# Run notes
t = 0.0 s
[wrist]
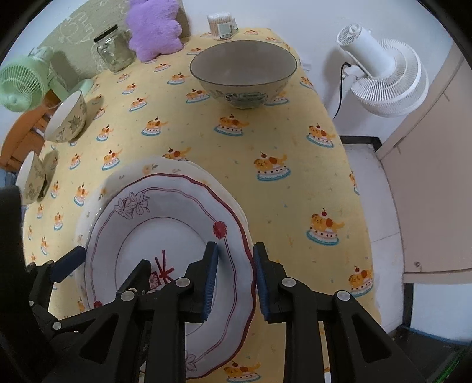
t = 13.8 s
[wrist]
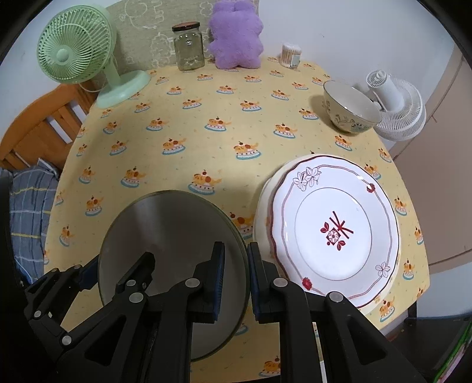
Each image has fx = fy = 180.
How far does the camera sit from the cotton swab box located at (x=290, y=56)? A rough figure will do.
367 millimeters.
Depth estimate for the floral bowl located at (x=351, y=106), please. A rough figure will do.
The floral bowl located at (x=351, y=106) sits about 281 millimeters away.
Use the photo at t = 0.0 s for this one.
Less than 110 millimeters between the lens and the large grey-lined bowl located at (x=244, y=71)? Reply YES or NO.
NO
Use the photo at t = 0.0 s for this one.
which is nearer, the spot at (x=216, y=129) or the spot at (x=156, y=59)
I'd say the spot at (x=216, y=129).
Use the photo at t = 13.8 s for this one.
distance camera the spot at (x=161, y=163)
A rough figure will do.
It's roughly 257 millimeters from the lens.
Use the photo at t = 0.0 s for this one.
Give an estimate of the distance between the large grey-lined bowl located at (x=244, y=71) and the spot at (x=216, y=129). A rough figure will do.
My estimate is 102 millimeters.
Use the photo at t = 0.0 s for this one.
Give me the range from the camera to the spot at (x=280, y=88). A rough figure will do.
The depth is 167 millimeters.
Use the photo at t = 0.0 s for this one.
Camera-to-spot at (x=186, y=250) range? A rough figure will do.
It's 133 millimeters away.
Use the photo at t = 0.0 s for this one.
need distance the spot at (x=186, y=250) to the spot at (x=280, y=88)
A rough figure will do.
It's about 187 millimeters.
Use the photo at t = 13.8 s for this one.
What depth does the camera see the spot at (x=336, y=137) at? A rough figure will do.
Roughly 285 millimeters from the viewpoint.
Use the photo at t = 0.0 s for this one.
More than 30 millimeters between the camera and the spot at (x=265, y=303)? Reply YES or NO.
YES
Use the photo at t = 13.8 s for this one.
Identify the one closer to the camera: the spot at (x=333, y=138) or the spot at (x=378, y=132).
The spot at (x=333, y=138), by the look of it.
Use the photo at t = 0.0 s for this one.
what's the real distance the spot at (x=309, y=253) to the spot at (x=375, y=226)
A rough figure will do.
Around 1006 millimeters.
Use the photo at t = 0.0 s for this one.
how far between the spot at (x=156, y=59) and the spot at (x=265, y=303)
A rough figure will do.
The distance is about 494 millimeters.
